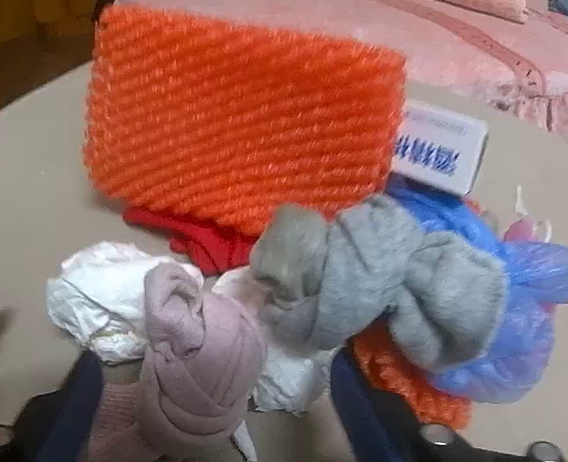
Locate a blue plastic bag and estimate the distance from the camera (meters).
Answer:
(545, 275), 0.137 meters

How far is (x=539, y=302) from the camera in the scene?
128 millimetres

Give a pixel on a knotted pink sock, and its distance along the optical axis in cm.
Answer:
[203, 360], 10.3 cm

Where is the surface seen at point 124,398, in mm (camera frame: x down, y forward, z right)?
(56, 119, -52)

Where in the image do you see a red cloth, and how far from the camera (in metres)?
(196, 235), 0.185 metres

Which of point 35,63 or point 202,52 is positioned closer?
point 202,52

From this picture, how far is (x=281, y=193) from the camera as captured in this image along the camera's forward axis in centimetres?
16.6

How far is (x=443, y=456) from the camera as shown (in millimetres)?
66

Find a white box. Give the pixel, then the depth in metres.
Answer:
[440,149], 0.152 metres

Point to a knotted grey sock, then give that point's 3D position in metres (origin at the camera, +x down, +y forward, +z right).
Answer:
[381,281], at (0.014, 0.108, 0.027)

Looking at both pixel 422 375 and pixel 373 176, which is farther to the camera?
pixel 373 176

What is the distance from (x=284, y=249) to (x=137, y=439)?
7.4 cm

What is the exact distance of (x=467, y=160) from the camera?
14.8 cm

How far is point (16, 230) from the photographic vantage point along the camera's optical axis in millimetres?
202

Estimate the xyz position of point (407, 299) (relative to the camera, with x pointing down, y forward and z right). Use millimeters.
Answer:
(19, 113, 36)

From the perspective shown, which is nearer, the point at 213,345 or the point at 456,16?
the point at 213,345

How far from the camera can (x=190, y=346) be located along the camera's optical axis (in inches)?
4.04

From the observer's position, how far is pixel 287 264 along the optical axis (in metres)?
0.113

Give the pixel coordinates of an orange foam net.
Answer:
[236, 130]

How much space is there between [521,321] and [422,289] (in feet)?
0.151

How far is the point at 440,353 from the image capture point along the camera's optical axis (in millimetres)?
114

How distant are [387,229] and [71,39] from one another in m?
3.048

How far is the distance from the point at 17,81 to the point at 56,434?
2454 millimetres
